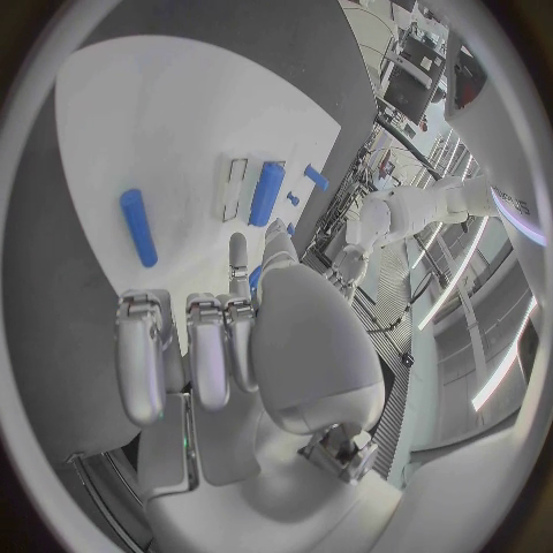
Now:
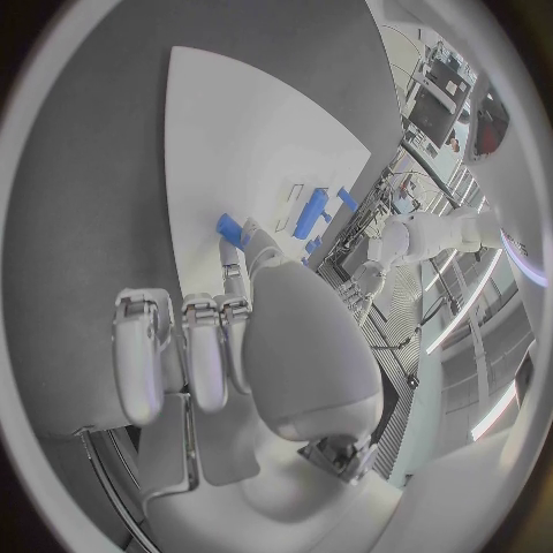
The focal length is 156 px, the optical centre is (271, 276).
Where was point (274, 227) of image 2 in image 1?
[221, 215]
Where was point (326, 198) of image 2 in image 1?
[283, 174]
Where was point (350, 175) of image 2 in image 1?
[318, 152]
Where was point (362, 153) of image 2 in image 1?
[331, 127]
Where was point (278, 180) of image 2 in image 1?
[214, 158]
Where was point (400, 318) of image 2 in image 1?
[389, 299]
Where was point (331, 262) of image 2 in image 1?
[314, 251]
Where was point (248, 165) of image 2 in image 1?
[165, 146]
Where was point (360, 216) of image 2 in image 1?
[338, 200]
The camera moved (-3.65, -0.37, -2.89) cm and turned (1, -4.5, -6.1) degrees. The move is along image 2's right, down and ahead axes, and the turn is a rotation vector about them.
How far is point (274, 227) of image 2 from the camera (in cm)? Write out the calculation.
Same point in image 1: (221, 215)
Lens distortion: too large to triangulate
Depth: about 19.2 cm
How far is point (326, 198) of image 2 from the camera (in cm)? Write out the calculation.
Same point in image 1: (283, 174)
Lens distortion: too large to triangulate
Depth: about 17.8 cm
